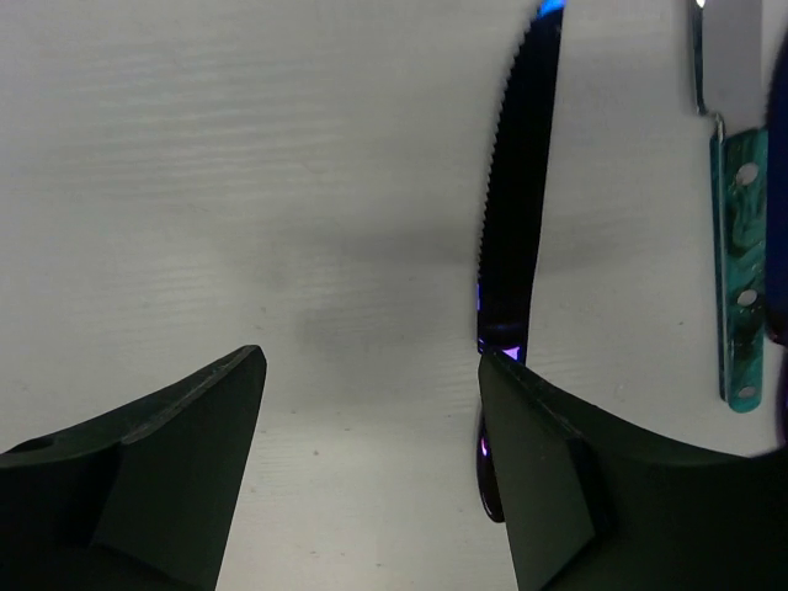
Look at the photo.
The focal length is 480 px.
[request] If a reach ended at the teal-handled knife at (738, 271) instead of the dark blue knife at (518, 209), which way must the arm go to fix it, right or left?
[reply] left
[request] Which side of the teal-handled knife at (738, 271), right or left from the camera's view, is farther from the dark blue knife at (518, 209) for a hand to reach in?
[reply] right
